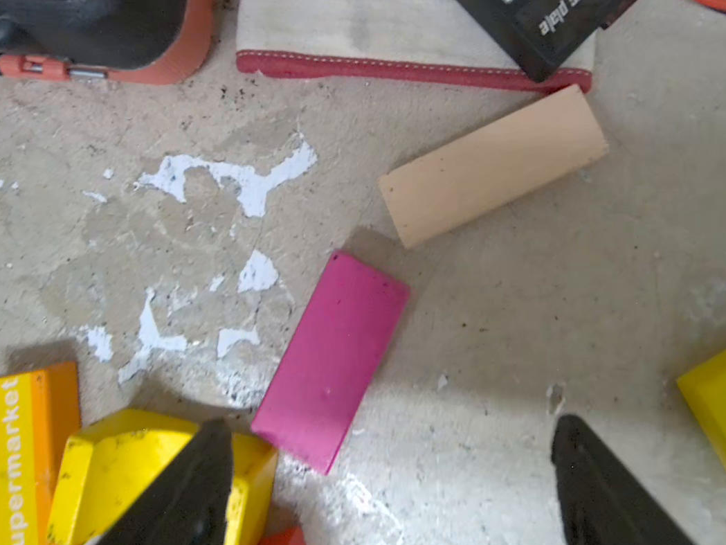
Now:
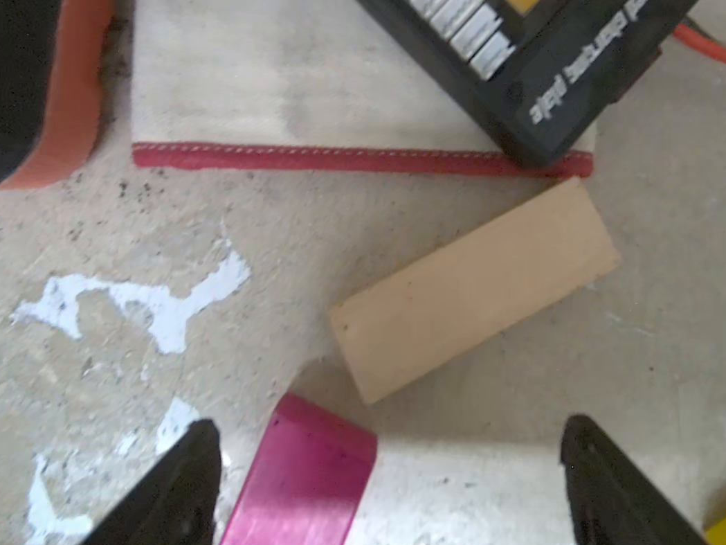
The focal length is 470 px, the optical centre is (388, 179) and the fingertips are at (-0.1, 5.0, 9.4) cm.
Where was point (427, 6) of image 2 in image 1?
out of view
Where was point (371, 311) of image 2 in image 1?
[410, 179]
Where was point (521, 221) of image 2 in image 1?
[530, 114]
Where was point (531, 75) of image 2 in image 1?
out of view
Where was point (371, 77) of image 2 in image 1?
[418, 10]
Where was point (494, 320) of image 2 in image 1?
[507, 187]
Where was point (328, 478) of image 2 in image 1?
[371, 300]
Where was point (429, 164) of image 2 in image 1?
[460, 77]
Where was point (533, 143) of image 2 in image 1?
[540, 50]
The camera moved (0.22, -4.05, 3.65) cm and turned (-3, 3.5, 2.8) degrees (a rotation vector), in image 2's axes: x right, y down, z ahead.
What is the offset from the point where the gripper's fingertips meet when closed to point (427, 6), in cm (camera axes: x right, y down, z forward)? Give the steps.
Same point in image 1: out of view, so can't triangulate
Estimated depth ≈ 11.6 cm
Right of the camera ≈ 1.0 cm
Down from the camera ≈ -4.0 cm
Offset = (right, down, depth) - fingertips = (1.0, -4.0, 11.6) - (-0.1, 5.0, 9.4) = (1.1, -9.0, 2.2) cm
Between the fingers? no
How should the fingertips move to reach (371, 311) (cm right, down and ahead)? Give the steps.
Same point in image 1: (410, 179)
Lens distortion: small
Without the rotation = (410, 179) rotated by (3, -3.5, -2.8) degrees = (381, 154)
Disparity in y = 154 - 311 = -157 px
Pixels from centre = 154 - 179 = -25 px
Depth = (focal length · move down - pixels from centre · move ahead) / disparity = (470 · (-4.05) - (-25) · 3.65) / (-157) = (-1903.5 - (-91.25)) / (-157) = -1812.25 / (-157) = 11.5 cm
Right of the camera ≈ -0.4 cm
Down from the camera ≈ 3.0 cm
Offset = (right, down, depth) - fingertips = (-0.4, 3.0, 11.5) - (-0.1, 5.0, 9.4) = (-0.3, -2.0, 2.1) cm
Between the fingers? no
